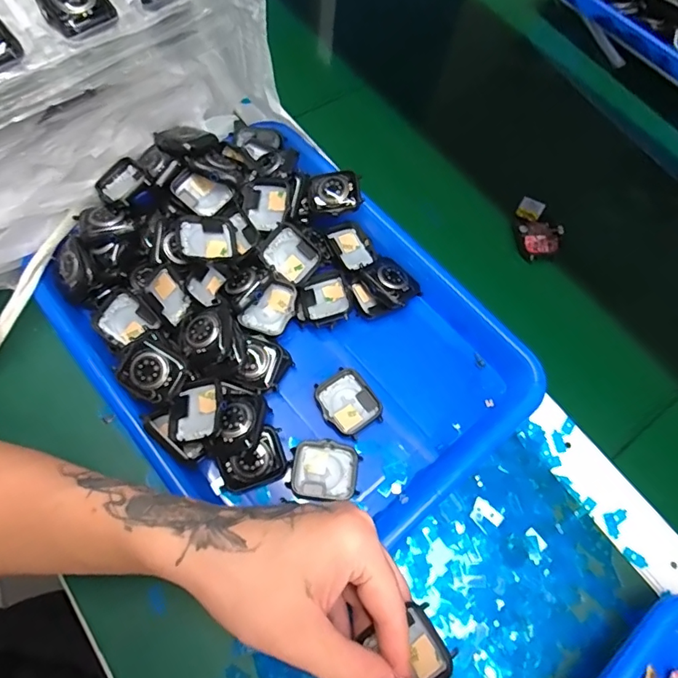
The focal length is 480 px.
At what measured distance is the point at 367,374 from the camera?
1.207ft

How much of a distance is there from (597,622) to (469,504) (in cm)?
10.6

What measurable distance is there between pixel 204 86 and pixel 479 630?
44.3 cm

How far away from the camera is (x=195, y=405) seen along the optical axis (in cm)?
33.0

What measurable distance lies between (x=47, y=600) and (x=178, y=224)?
34.8cm

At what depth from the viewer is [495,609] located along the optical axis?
0.307 meters

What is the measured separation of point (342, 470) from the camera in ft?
1.080

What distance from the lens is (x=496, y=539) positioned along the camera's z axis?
1.058 ft

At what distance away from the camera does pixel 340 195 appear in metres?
0.381

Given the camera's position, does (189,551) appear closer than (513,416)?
Yes

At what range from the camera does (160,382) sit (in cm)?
31.7

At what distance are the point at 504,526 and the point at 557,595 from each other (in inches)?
2.08

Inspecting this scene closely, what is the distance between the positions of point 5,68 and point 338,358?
0.894ft

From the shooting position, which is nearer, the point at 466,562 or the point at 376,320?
the point at 466,562

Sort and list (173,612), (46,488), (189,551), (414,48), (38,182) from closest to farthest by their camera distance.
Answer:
(189,551), (46,488), (173,612), (38,182), (414,48)

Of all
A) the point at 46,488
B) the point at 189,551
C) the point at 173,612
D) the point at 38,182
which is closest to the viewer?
the point at 189,551

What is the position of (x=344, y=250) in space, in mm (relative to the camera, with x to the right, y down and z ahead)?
(4, -73, 396)

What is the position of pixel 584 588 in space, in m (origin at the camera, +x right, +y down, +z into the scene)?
(0.162, 0.165, 0.317)

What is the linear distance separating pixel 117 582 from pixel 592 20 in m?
0.708

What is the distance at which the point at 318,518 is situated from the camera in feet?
0.757

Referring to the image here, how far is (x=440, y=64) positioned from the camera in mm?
1946

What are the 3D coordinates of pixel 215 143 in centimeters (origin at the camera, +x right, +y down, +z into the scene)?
(-10.0, -15.8, 38.6)

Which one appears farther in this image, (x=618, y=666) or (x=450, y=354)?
(x=450, y=354)
